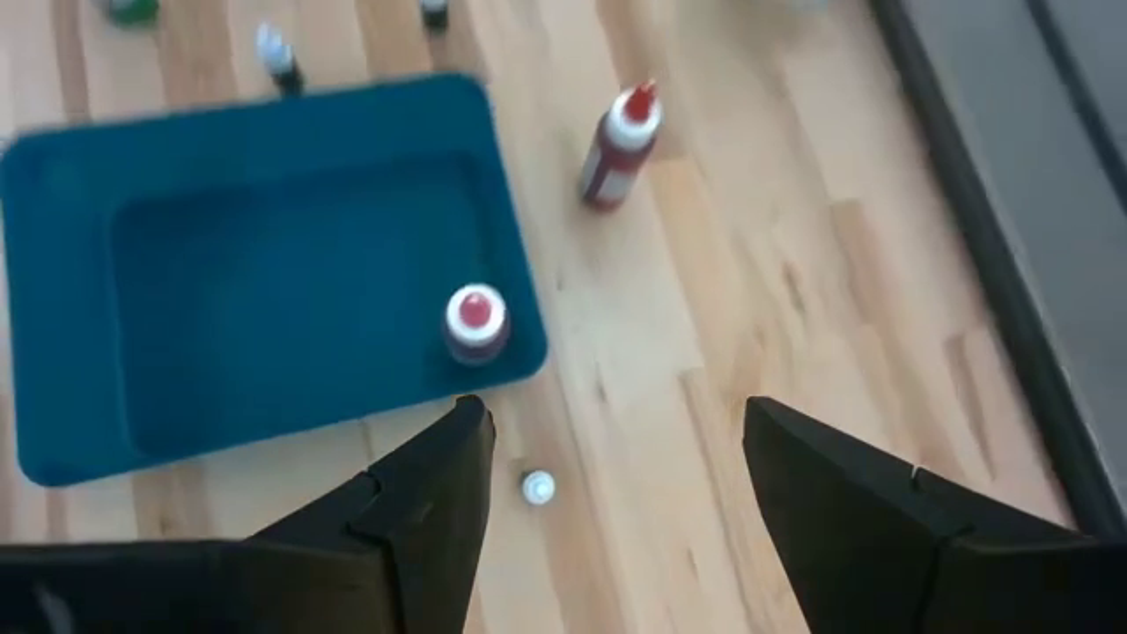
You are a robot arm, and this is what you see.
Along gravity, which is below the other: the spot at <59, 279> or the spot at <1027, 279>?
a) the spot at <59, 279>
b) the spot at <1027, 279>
b
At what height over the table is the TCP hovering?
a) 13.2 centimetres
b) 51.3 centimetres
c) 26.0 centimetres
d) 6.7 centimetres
c
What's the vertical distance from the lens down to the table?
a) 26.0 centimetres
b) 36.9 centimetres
b
